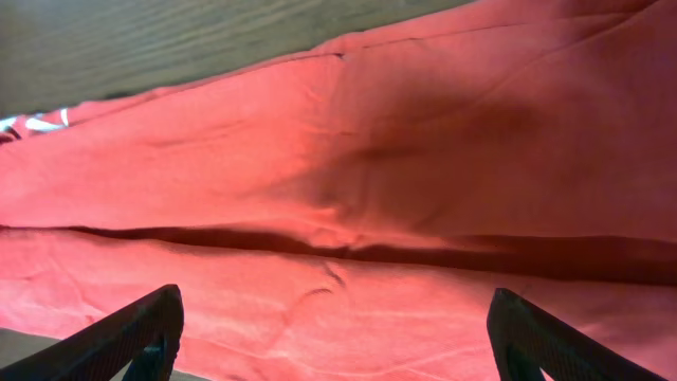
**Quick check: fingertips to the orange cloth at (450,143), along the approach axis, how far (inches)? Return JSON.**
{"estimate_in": 3.0}

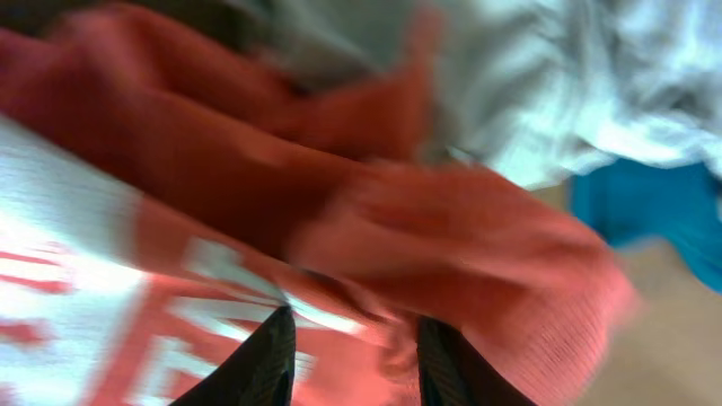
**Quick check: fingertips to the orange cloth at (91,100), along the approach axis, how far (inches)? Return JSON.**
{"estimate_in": 1.8}

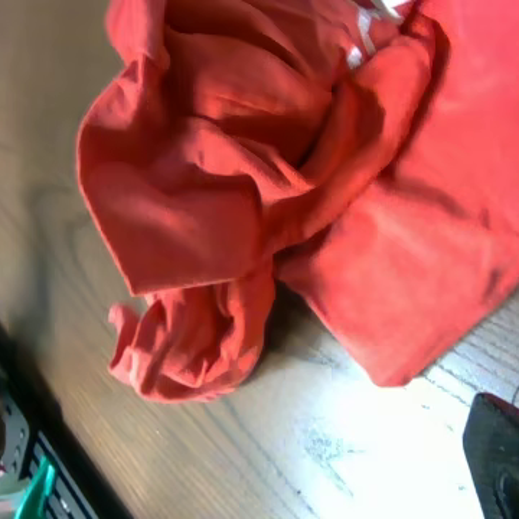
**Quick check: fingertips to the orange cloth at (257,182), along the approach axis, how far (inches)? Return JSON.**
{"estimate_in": 4.3}

